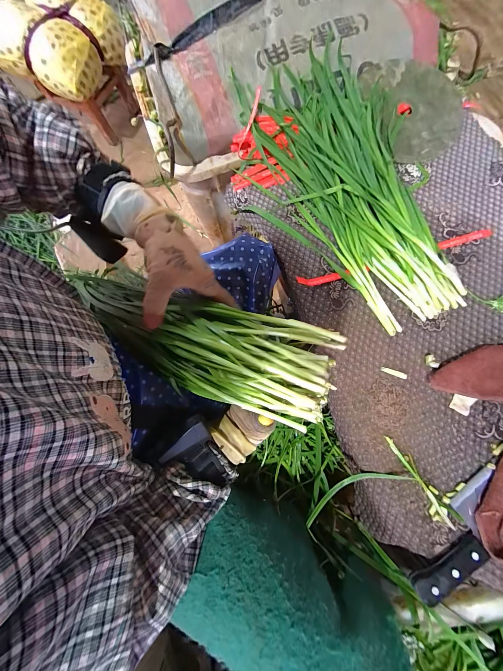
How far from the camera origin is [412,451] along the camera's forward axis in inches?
12.85

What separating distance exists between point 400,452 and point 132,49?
3.365ft

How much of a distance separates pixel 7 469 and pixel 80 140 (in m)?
0.288

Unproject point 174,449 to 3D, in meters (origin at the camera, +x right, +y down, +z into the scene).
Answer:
(-0.093, 0.138, 0.293)

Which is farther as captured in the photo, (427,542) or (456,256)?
(456,256)

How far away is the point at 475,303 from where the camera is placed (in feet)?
1.189

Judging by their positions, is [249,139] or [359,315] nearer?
[359,315]

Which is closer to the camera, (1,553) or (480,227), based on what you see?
(1,553)

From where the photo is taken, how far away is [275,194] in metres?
0.439

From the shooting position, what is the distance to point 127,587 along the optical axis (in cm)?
19.8

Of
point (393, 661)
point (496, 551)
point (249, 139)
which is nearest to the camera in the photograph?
point (393, 661)

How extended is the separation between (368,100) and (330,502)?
71.1 cm

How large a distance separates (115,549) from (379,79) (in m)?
0.777

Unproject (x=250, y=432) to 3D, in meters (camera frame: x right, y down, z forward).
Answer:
(-0.001, 0.128, 0.317)

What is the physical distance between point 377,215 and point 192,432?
0.412 meters

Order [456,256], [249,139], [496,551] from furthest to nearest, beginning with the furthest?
1. [249,139]
2. [456,256]
3. [496,551]

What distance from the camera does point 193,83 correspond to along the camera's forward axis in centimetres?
45.3

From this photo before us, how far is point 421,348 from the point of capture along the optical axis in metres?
0.354

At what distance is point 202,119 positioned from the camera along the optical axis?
1.460 feet

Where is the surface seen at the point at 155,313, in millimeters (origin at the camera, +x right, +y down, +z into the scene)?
(-106, -24, 267)

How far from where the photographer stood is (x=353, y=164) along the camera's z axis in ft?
1.321

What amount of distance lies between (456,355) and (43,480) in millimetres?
476

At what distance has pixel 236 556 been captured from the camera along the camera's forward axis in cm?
29.1
